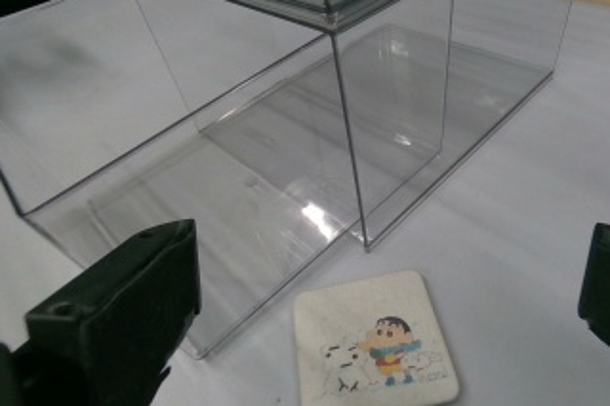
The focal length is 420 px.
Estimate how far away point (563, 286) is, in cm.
17.6
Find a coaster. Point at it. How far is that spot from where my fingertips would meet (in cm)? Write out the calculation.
Where the fingertips would meet: at (379, 228), depth ≈ 11.2 cm
Coaster: at (372, 359), depth ≈ 15.9 cm
Forward = object depth - fingertip depth = 15.9 - 11.2 = 4.7 cm
Right of the fingertips ≈ 0.1 cm
Down from the fingertips ≈ 5.3 cm
Straight-line distance = sqrt(forward^2 + right^2 + down^2) = sqrt(4.7^2 + 0.1^2 + 5.3^2) = 7.1 cm
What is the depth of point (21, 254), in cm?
23.1
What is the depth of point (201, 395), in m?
0.17
